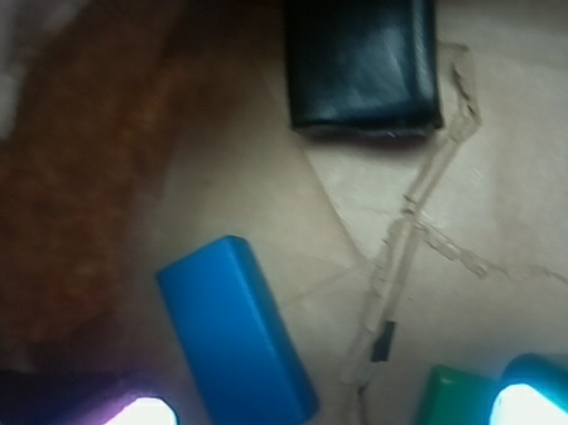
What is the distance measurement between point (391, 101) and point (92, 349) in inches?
5.29

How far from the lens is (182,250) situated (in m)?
0.156

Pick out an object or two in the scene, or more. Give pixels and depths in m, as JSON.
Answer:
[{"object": "black block", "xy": [361, 39], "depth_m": 0.118}, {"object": "blue block", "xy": [235, 338], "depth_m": 0.128}]

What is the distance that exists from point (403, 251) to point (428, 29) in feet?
0.218

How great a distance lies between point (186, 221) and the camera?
15.7 centimetres

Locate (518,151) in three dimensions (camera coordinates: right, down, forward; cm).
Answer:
(7.4, -2.0, 12.8)

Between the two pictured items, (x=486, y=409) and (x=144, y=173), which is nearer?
(x=486, y=409)

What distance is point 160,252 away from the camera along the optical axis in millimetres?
159

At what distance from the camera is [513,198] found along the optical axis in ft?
0.417

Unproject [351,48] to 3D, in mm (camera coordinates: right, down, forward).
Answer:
(19, -46, 119)

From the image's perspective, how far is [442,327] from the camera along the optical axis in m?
0.129

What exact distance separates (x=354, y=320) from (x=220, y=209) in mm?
62

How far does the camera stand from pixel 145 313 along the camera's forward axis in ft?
0.517

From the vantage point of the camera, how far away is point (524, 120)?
0.419ft

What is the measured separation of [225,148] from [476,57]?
3.56 inches

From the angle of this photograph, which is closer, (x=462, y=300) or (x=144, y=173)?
(x=462, y=300)

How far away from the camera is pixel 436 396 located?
11.9 cm
